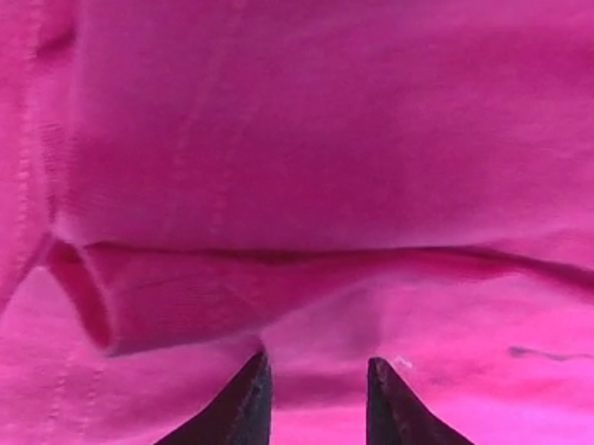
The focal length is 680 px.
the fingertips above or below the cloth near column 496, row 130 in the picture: below
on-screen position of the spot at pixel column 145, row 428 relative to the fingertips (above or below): below
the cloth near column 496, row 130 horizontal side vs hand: right
